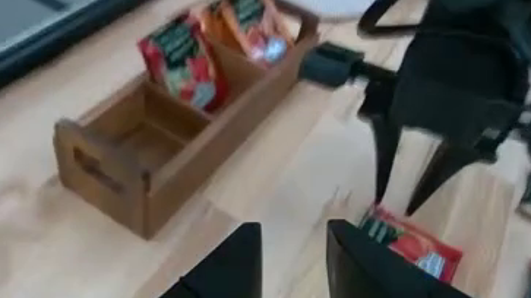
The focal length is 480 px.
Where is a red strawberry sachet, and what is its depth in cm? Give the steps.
Pixel: (395, 232)
Edges: (364, 217), (455, 268)
Span in the image = sqrt((455 - 364)^2 + (268 - 217)^2) = 104 px
Real span ≈ 7.4 cm
Distance = focal length * real span / span in the image = 480 * 7.4 / 104 = 34.2 cm
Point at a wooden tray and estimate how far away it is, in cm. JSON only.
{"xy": [149, 151], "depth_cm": 36.0}
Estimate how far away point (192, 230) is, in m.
0.327
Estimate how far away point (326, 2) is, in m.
0.556
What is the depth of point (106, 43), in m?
0.447
